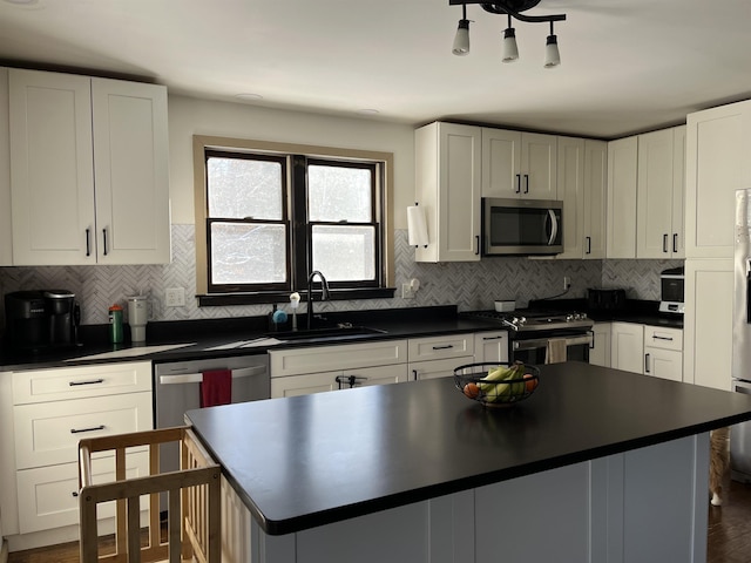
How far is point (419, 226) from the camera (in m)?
4.074
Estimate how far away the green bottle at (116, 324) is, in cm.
323.3
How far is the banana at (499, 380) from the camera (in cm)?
183.7
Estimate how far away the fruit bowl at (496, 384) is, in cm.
183.7
